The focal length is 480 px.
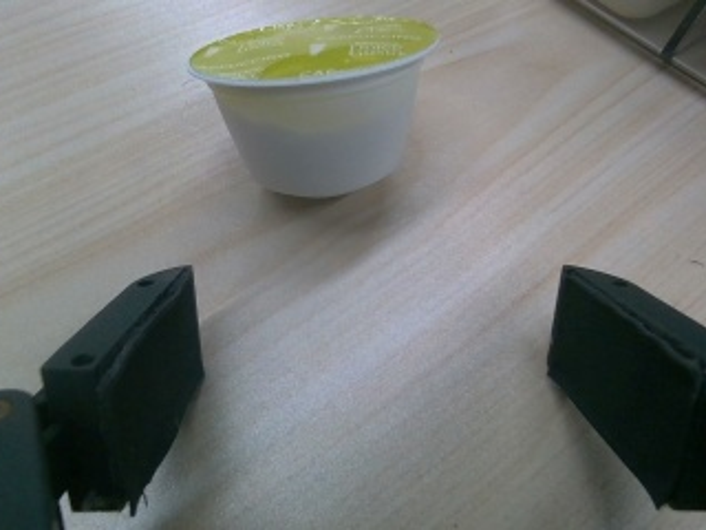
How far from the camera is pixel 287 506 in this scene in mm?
95

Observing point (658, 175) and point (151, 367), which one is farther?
point (658, 175)

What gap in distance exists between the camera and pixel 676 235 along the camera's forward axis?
13.2cm

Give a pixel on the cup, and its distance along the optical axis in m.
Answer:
[321, 104], 0.095 m

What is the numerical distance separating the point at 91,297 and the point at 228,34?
0.335ft

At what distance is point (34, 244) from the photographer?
121 mm

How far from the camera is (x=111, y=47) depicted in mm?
159

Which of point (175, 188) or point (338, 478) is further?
point (175, 188)

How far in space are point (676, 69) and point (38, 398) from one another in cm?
19.8

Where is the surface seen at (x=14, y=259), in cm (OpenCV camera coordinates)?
(-8.8, -0.1, 11.9)

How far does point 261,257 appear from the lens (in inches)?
4.83

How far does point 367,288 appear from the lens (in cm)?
12.0

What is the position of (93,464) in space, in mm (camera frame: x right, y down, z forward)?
(-35, 27, 63)

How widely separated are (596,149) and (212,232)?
0.376 feet

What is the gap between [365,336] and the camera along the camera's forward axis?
0.114 meters

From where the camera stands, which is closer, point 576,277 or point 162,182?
point 576,277

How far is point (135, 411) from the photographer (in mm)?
69

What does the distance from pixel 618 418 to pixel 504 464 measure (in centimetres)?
3.2
